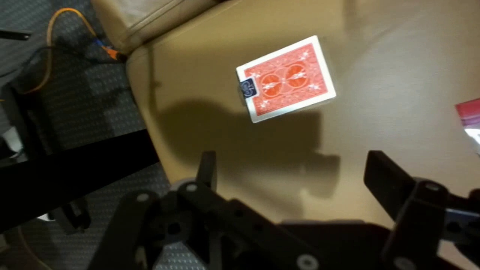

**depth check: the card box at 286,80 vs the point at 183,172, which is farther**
The point at 183,172.

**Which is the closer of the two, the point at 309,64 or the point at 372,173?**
The point at 372,173.

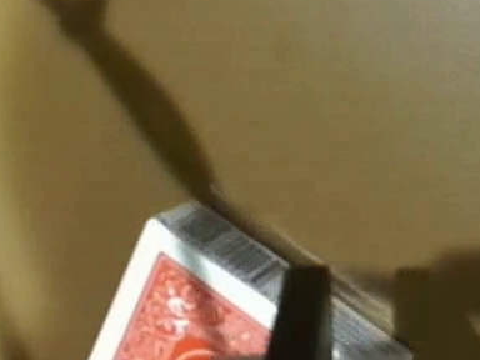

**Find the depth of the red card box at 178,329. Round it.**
0.22 meters.

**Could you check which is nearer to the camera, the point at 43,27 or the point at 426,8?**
The point at 426,8.

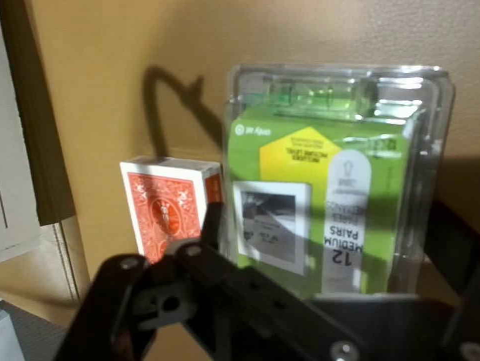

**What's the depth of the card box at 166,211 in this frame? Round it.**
0.22 meters.

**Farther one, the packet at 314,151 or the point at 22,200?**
The point at 22,200.

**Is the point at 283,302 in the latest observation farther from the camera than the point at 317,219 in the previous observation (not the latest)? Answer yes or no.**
No.

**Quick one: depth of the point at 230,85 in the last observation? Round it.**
0.20 meters.

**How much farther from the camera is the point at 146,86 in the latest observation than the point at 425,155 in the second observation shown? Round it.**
0.04 meters.

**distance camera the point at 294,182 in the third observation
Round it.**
0.15 meters.

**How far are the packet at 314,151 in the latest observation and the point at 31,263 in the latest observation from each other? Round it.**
0.44 meters.

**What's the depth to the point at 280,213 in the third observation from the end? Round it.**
0.35 meters.

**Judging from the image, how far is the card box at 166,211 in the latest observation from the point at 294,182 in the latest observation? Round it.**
0.10 meters.

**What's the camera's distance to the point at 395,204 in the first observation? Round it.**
0.13 meters.

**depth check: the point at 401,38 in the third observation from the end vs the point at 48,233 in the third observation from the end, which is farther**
The point at 48,233 in the third observation from the end.

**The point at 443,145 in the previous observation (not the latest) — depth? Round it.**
0.20 meters.

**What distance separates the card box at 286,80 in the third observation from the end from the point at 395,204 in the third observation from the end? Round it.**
0.19 meters.

